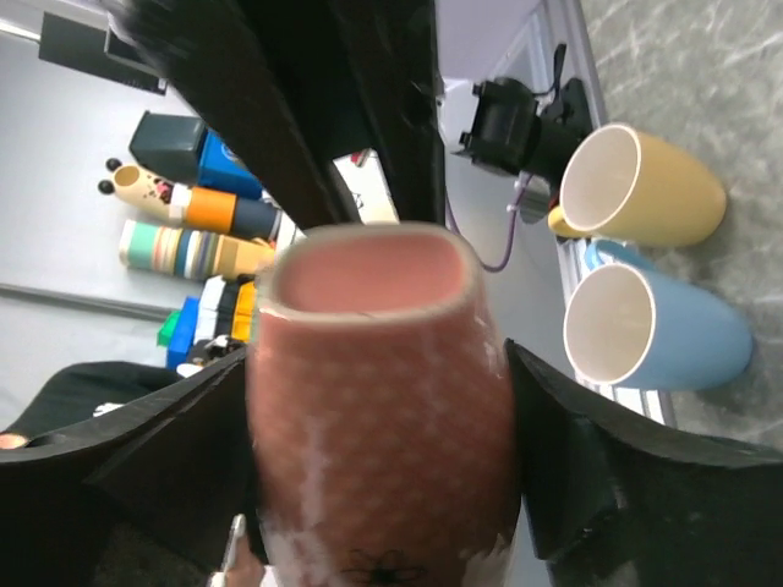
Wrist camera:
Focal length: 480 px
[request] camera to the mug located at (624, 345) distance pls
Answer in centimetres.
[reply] 34.2 cm
